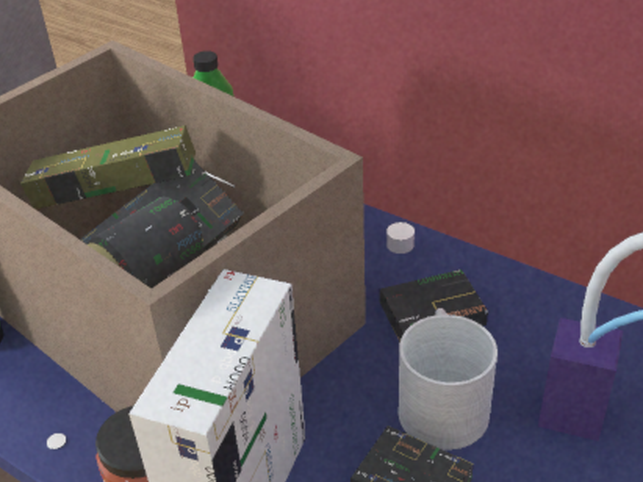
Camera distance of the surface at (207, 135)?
39.7 in from the camera.

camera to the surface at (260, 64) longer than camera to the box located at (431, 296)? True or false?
true

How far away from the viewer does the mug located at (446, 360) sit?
36.1 in from the camera.

